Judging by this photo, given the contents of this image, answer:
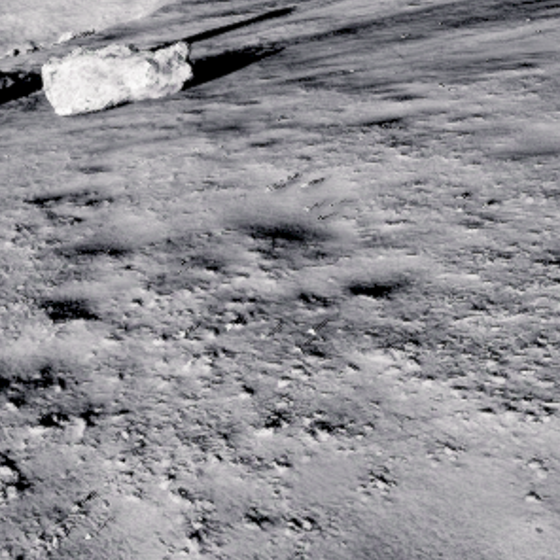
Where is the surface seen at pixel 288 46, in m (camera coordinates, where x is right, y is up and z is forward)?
(0.01, 5.80, 16.91)

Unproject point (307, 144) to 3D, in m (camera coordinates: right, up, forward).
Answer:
(0.24, 1.53, 7.65)

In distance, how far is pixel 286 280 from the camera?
4600mm

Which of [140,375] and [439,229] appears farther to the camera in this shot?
[439,229]

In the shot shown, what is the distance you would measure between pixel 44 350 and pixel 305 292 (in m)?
1.89

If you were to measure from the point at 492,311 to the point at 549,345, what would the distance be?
44 cm

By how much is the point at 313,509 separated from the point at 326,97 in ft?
26.2

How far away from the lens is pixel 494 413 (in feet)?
10.2

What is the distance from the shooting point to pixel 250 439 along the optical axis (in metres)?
3.04

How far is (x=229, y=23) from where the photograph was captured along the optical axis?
41.3 meters

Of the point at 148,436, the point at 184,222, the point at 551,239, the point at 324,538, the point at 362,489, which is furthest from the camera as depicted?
the point at 184,222

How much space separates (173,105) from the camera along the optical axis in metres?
11.7

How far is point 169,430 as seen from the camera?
10.3ft

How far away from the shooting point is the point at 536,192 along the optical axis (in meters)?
5.46

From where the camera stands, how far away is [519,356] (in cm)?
350

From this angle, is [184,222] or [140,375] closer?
[140,375]

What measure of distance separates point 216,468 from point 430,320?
5.55ft

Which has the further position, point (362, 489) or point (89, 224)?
point (89, 224)

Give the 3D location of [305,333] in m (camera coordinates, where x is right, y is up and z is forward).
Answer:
(0.14, -0.35, 3.91)

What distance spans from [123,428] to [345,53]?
11.5 m

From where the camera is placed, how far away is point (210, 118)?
32.5 ft

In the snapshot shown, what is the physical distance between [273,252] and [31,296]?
2063 mm

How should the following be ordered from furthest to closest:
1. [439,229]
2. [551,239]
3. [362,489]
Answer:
[439,229] → [551,239] → [362,489]
